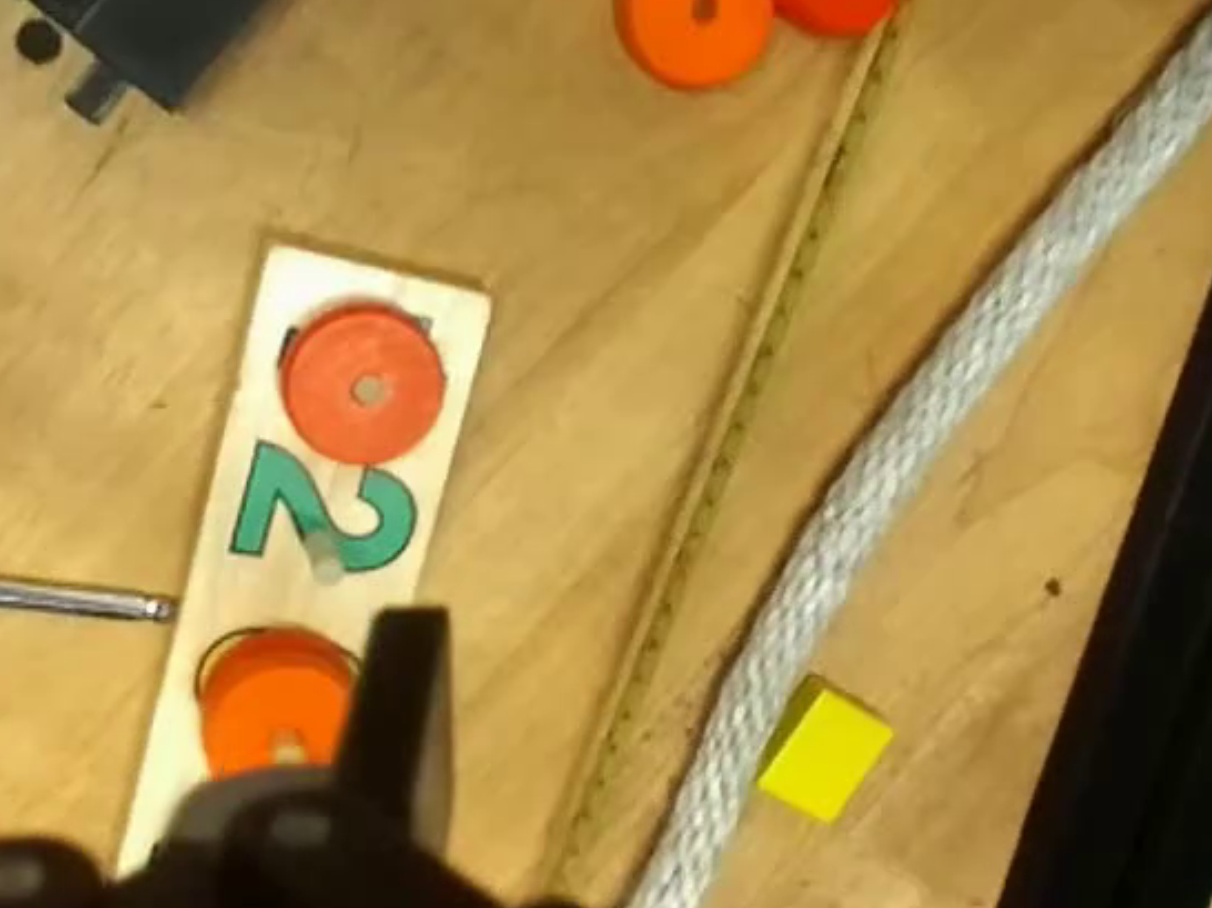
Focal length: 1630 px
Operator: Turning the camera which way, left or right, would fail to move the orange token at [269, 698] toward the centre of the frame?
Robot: right
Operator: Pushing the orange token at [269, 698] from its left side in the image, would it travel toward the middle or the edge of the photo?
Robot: the middle
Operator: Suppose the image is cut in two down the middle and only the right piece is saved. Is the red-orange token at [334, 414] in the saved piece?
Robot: no
